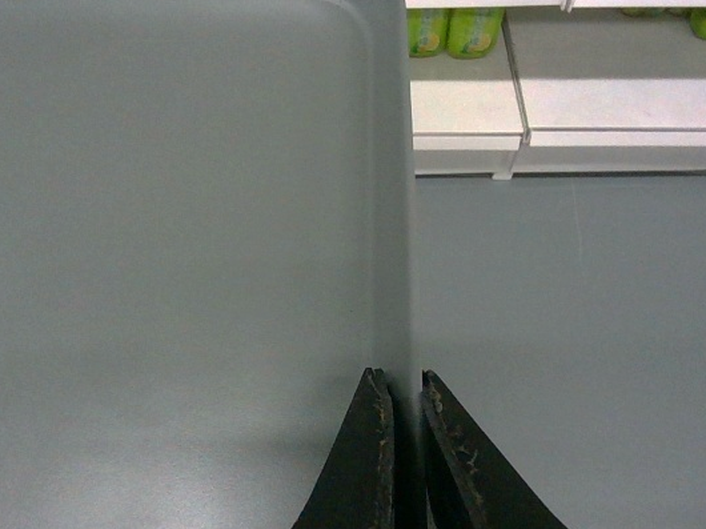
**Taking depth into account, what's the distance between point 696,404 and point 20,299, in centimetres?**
105.2 cm

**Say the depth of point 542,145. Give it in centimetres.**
100.6 cm

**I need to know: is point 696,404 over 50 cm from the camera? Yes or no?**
Yes

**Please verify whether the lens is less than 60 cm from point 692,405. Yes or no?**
No

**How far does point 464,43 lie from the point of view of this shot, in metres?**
1.044 m

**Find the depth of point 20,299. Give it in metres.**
0.113 m

